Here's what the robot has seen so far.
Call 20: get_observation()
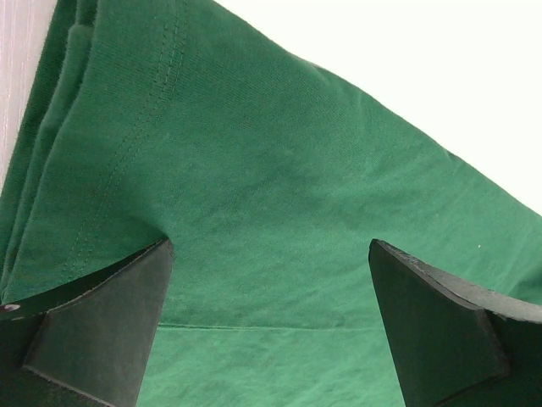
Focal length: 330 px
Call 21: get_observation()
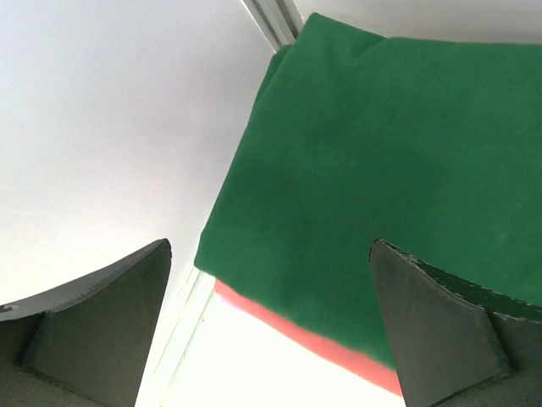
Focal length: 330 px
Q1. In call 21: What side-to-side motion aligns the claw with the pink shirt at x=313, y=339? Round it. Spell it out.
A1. right: three centimetres

